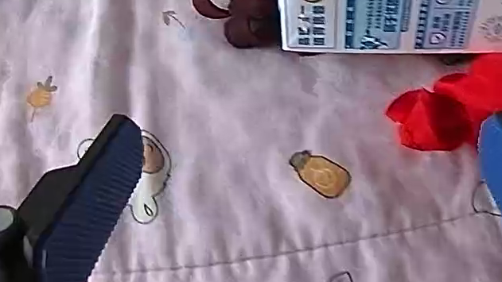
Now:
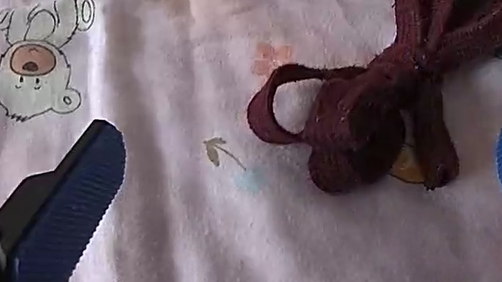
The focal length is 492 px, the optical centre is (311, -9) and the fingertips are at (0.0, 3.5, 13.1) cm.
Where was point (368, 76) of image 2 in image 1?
out of view
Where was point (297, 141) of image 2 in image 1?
[220, 13]
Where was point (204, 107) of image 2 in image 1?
out of view
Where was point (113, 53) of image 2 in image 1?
out of view
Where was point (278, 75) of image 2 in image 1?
out of view
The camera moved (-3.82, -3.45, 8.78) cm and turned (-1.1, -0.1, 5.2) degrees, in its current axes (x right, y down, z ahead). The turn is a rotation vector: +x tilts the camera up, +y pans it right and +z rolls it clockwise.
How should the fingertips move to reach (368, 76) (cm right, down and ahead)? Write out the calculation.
In image 1: out of view, so can't triangulate
Depth by eye ≈ 14.6 cm
Right of the camera = (x - centre x) * depth / focal length = (368 - 311) * 14.6 / 492 = 1.7 cm
Down from the camera = (y - centre y) * depth / focal length = (76 - (-9)) * 14.6 / 492 = 2.5 cm
Offset = (right, down, depth) - fingertips = (1.7, 2.5, 14.6) - (0.0, 3.5, 13.1) = (1.7, -1.0, 1.5) cm
Would closing now pinch that exact spot? no
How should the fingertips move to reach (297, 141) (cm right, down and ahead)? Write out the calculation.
In image 1: (220, 13)
Lens distortion: small
With the camera's turn undone = (220, 13) rotated by (1.1, 0.1, -5.2) degrees = (223, 12)
Parallax in y = 12 - 141 = -129 px
Pixels from centre = 12 - (-9) = 21 px
Depth = (focal length * move down - pixels from centre * move ahead) / parallax = (492 * (-3.45) - 21 * 8.78) / (-129) = (-1697.4 - 184.38) / (-129) = -1881.78 / (-129) = 14.6 cm
Right of the camera = (x - centre x) * depth / focal length = (297 - 311) * 14.6 / 492 = -0.4 cm
Down from the camera = (y - centre y) * depth / focal length = (141 - (-9)) * 14.6 / 492 = 4.5 cm
Offset = (right, down, depth) - fingertips = (-0.4, 4.5, 14.6) - (0.0, 3.5, 13.1) = (-0.4, 1.0, 1.5) cm
Would closing now pinch that exact spot? maybe
